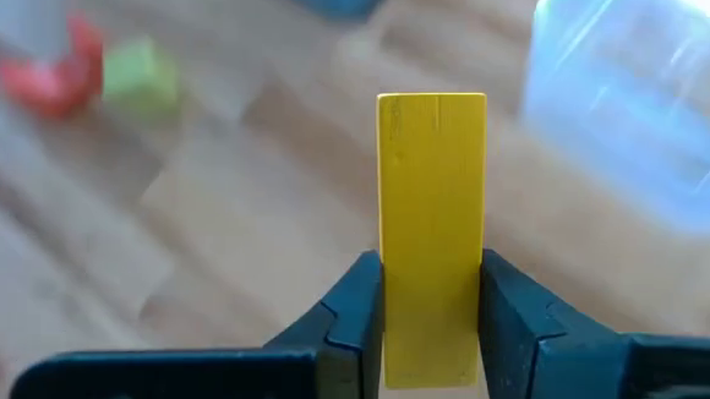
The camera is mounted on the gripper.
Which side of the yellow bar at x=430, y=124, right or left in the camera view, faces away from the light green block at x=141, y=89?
right

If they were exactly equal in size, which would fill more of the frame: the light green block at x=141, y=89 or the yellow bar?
the yellow bar

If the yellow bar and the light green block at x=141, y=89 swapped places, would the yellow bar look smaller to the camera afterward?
yes

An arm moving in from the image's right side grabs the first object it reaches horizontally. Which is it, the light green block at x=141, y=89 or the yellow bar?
the yellow bar

